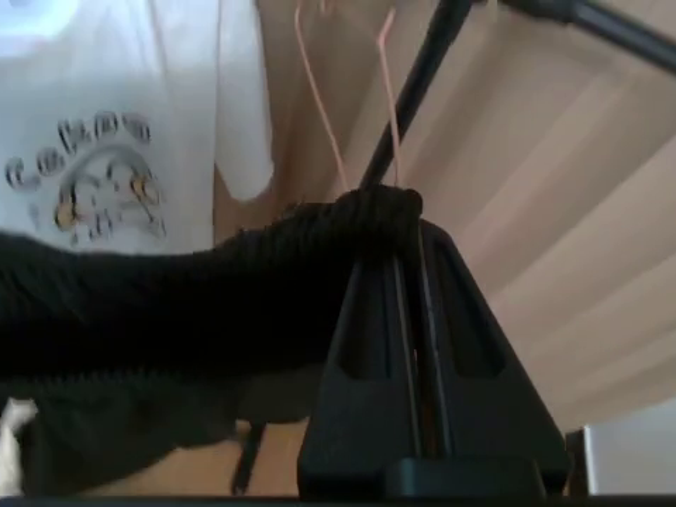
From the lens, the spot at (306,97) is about 65cm away.
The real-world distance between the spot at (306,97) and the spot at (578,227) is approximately 45cm.
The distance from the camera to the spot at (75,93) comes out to 49cm.
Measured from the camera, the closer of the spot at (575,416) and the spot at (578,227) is the spot at (578,227).
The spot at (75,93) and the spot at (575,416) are 142cm apart.
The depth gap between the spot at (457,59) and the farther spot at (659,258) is 13cm.
